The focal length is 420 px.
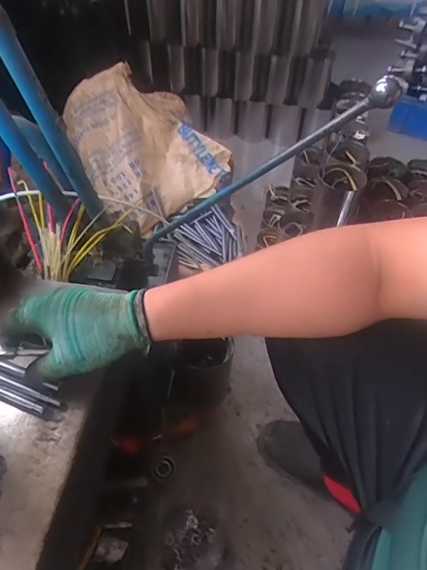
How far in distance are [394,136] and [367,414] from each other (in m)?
1.36

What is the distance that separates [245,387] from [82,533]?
1.358ft

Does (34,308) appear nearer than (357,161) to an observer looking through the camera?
Yes

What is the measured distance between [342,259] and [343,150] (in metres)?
0.54

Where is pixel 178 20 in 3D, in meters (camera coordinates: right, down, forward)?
(-0.119, -0.902, 1.417)

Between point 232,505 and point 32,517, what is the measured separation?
0.49 m

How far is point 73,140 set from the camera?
109.9cm

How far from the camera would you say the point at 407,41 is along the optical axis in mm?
1426

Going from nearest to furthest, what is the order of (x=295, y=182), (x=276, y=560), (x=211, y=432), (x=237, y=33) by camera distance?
(x=276, y=560) → (x=211, y=432) → (x=295, y=182) → (x=237, y=33)

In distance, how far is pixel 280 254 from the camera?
16.28 inches

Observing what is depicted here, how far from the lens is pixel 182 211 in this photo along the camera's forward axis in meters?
1.08

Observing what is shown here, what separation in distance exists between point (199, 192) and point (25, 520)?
836 mm

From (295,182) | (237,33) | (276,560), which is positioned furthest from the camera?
(237,33)

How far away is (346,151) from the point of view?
850 millimetres

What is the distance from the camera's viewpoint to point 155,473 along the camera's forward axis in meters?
0.78

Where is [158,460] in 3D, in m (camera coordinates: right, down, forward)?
(-0.105, 0.337, 0.797)

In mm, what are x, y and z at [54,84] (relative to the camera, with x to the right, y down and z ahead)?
(-524, -661, 1372)

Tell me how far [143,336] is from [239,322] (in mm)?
96

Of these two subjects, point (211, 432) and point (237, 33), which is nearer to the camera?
point (211, 432)

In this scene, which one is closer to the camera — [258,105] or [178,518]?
[178,518]

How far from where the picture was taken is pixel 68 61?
124.5 centimetres

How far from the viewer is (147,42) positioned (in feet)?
4.90

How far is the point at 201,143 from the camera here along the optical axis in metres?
1.04
